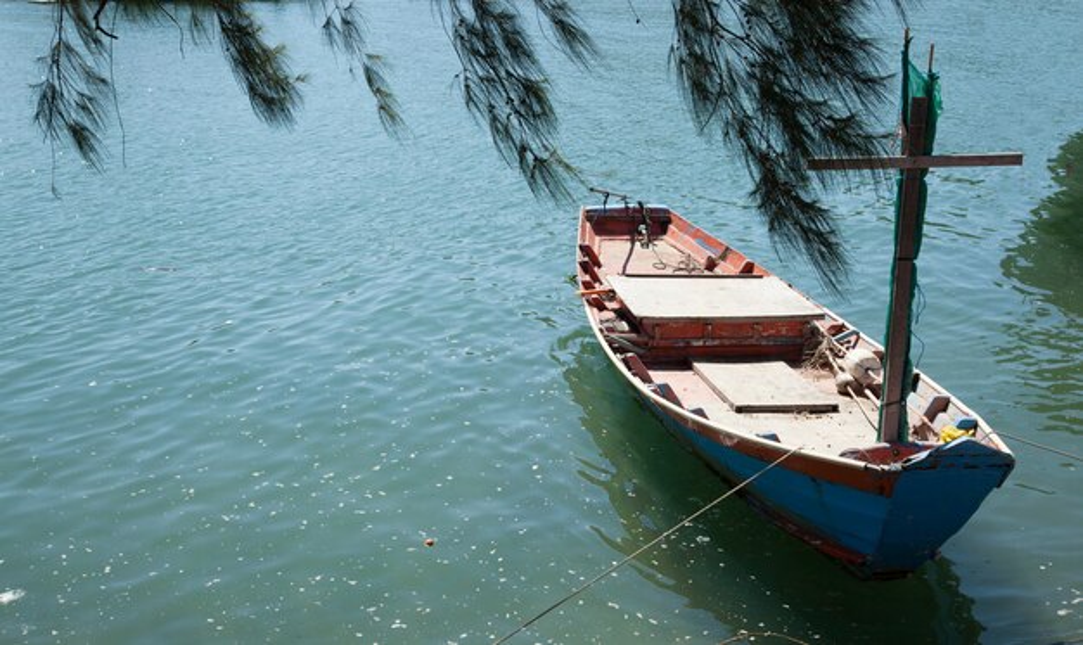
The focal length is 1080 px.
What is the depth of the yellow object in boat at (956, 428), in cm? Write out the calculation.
Opposite edges: (939, 435), (978, 423)
Real size ≈ 29.0 cm
Size in pixels = √((978 − 939)² + (435 − 423)²) = 41 px
Depth = focal length × real size / size in pixels = 1080 × 29.0 / 41 = 763.9 cm
